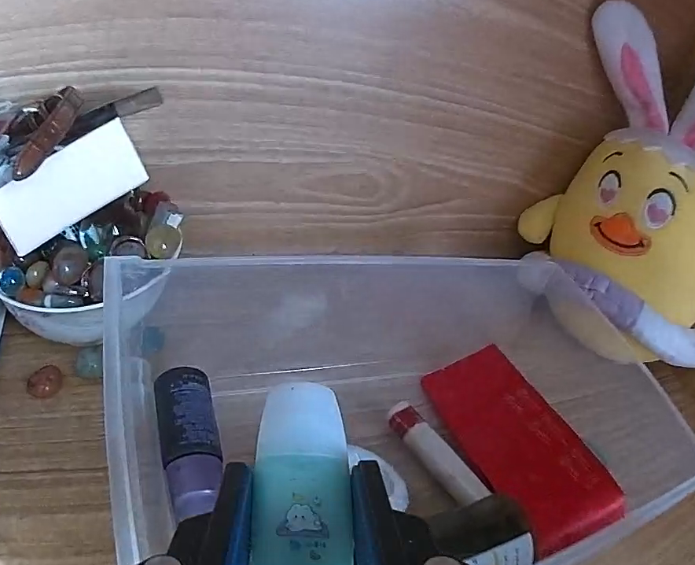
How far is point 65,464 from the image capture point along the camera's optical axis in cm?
17.9

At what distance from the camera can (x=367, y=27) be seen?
0.871ft

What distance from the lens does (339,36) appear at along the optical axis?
263 mm

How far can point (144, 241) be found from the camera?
0.227 meters

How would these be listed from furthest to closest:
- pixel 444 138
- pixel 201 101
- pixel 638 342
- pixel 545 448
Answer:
pixel 444 138
pixel 638 342
pixel 201 101
pixel 545 448

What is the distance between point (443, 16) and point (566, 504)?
0.285 metres

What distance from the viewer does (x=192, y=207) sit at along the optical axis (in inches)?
11.63

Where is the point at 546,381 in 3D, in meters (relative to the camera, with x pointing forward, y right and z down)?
(0.290, 0.130, 0.060)

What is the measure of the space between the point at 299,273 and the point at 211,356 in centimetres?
6.2

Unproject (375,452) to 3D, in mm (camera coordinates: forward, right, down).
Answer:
(229, 15, 83)

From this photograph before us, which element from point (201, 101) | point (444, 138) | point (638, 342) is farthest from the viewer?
point (444, 138)

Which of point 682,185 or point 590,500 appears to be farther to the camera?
point 682,185

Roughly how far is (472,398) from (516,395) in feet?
0.081

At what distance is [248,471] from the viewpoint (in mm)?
110

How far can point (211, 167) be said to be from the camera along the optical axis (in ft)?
0.937

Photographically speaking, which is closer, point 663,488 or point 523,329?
point 663,488

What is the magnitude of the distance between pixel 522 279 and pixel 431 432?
0.368 ft

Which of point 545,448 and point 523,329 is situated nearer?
point 545,448

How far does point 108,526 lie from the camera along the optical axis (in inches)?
6.43

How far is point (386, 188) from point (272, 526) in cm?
27.5

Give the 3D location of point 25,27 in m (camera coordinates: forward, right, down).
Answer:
(0.189, -0.163, -0.145)

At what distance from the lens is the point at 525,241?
425mm

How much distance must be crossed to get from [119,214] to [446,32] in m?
0.228
